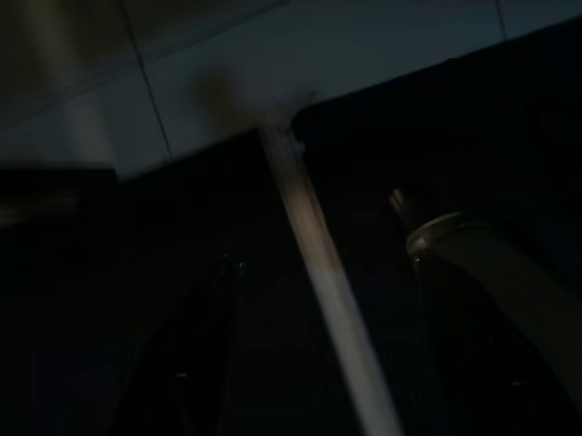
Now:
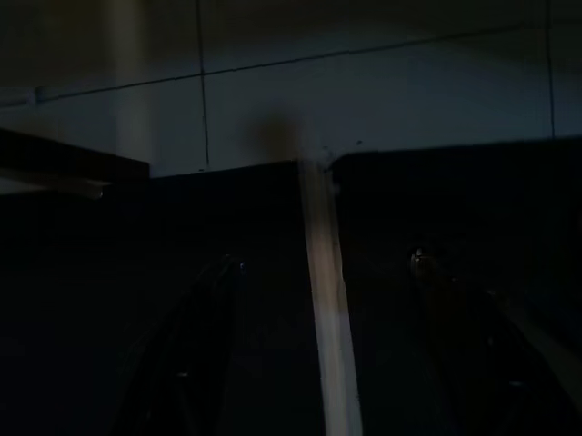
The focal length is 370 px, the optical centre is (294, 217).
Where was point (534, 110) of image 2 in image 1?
[481, 16]
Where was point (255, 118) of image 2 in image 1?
[204, 96]
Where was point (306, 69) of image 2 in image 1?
[242, 32]
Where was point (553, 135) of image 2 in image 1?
[505, 39]
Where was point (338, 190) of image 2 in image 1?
[303, 147]
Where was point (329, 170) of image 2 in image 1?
[290, 130]
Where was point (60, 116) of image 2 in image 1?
[14, 142]
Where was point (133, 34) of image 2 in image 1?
[60, 39]
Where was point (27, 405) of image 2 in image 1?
[67, 422]
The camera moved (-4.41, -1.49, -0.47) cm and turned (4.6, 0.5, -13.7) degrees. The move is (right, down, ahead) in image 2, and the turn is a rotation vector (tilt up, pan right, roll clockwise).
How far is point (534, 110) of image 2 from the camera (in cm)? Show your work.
Match in image 1: (481, 16)
Lens distortion: small
Corrected for the turn = (481, 16) rotated by (-4.6, -0.5, 13.7) degrees = (508, 100)
Disparity in x = 508 − 534 = -26 px
Pixels from centre = 508 − 294 = 214 px
Depth = (focal length × move right − pixels from centre × move ahead) ÷ disparity = (370 × (-4.41) − 214 × (-0.47)) ÷ (-26) = (-1631.7 − (-100.58)) ÷ (-26) = -1531.12 ÷ (-26) = 58.9 cm
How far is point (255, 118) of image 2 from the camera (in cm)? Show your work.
Match in image 1: (204, 96)
Lens distortion: small
Corrected for the turn = (204, 96) rotated by (-4.6, -0.5, 13.7) degrees = (230, 110)
Disparity in x = 230 − 255 = -25 px
Pixels from centre = 230 − 294 = -64 px
Depth = (focal length × move right − pixels from centre × move ahead) ÷ disparity = (370 × (-4.41) − (-64) × (-0.47)) ÷ (-25) = (-1631.7 − 30.08) ÷ (-25) = -1661.78 ÷ (-25) = 66.5 cm
